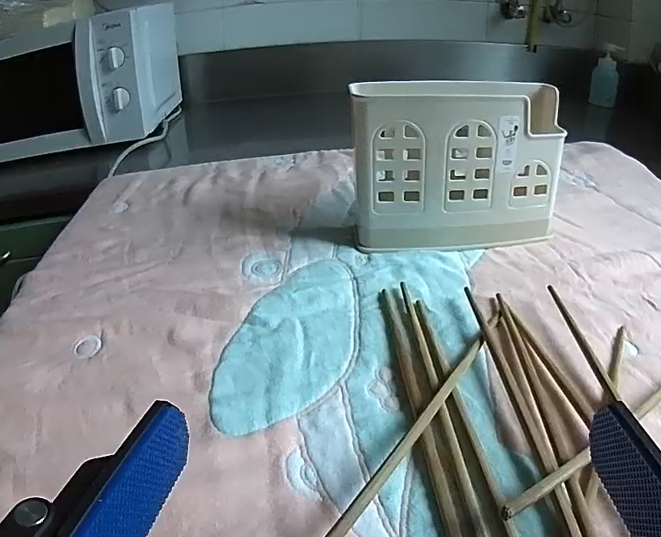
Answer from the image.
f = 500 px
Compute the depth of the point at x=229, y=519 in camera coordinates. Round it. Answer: 0.23 m.
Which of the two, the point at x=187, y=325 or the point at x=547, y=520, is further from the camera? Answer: The point at x=187, y=325.
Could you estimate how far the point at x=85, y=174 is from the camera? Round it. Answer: 0.76 m.
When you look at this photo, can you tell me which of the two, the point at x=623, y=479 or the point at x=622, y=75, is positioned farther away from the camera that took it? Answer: The point at x=622, y=75.
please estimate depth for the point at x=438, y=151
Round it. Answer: 0.41 m.
